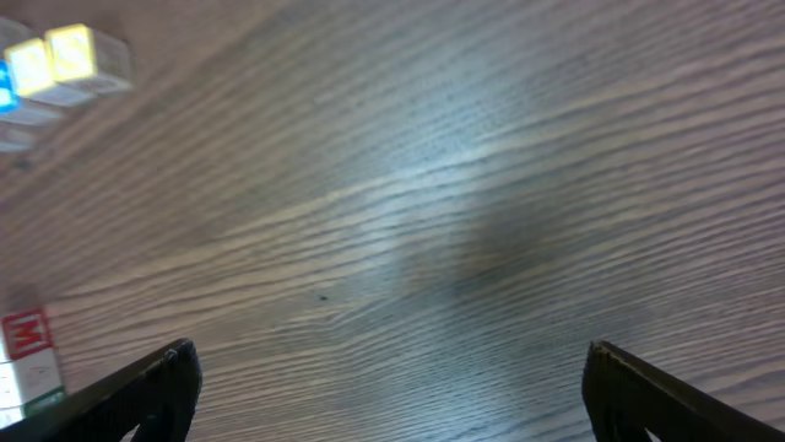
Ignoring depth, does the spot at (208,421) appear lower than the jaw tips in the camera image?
Yes.
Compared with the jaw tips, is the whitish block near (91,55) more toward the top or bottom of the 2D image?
The whitish block near (91,55) is closer to the top edge than the jaw tips.
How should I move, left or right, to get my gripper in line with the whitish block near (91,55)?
From the hand's current position, the whitish block near (91,55) is to the left.
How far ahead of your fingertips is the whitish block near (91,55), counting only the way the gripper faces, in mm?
The remaining forward travel before the fingers are even with the whitish block near (91,55) is 185 mm.
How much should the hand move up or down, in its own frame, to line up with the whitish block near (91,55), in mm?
The up/down offset of the whitish block near (91,55) from the tool axis, in the gripper's frame, is 62 mm up.
